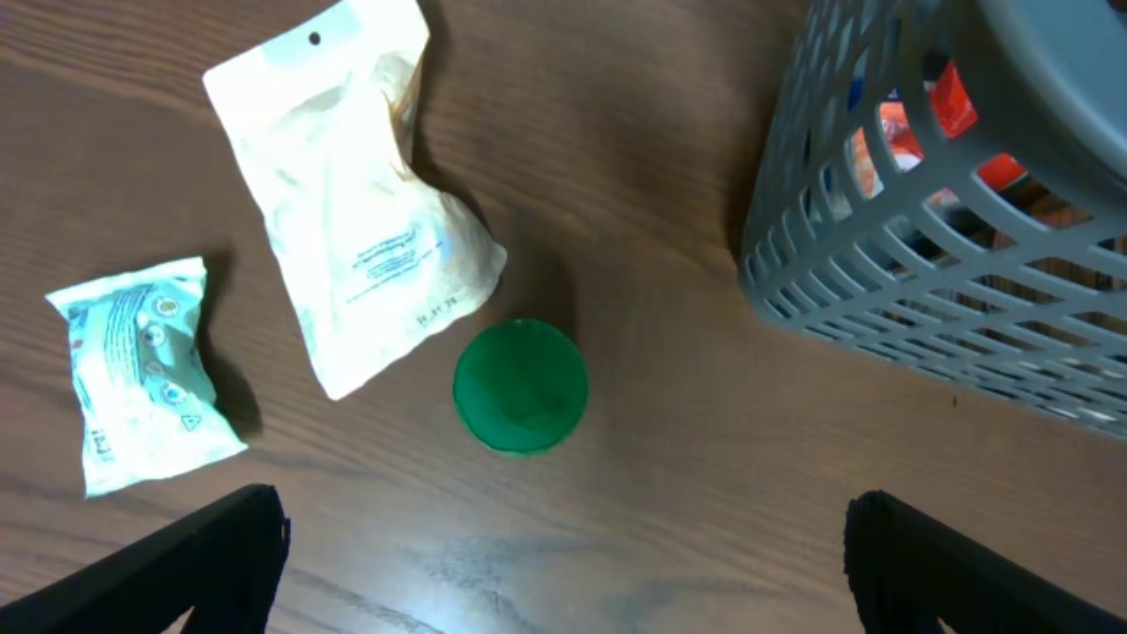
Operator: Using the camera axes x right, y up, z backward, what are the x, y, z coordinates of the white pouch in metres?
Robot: (-0.126, 0.063, -0.335)
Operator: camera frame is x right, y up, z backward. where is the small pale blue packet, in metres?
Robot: (-0.222, -0.025, -0.292)
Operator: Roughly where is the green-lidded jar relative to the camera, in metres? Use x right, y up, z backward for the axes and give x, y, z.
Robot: (-0.022, -0.031, -0.274)
